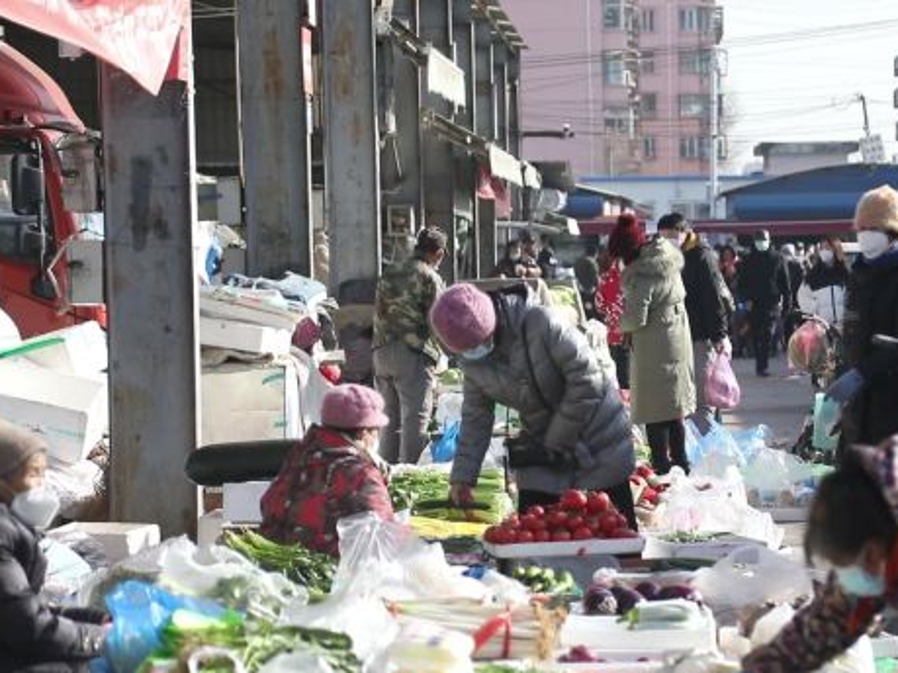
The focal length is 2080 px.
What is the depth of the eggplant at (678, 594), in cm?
759.8
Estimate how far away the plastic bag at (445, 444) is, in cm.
1331.2
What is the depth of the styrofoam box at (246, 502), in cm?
923.4
